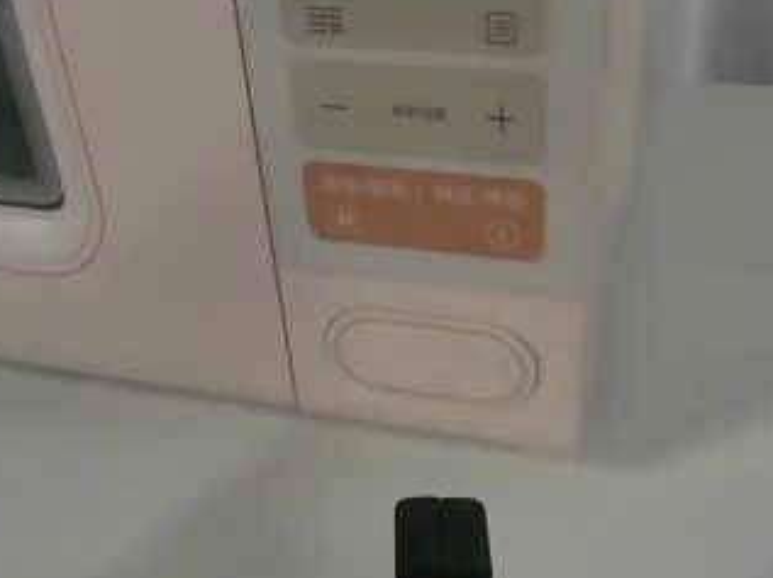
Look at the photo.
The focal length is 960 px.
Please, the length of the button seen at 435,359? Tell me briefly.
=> Around 2.3 inches long.
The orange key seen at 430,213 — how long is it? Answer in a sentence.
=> It comes to about 2.3 inches.
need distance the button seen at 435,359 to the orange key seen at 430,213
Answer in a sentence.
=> It comes to 1.8 inches.
